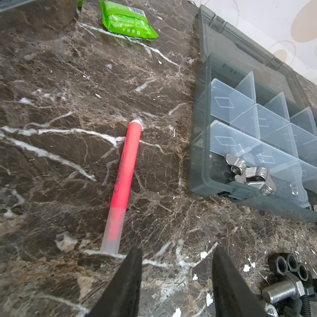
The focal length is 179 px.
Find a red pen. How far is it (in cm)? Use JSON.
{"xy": [123, 184], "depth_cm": 17.8}
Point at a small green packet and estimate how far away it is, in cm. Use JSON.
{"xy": [127, 21], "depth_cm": 25.8}
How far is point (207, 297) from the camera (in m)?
0.188
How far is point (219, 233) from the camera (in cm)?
22.1
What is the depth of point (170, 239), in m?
0.192
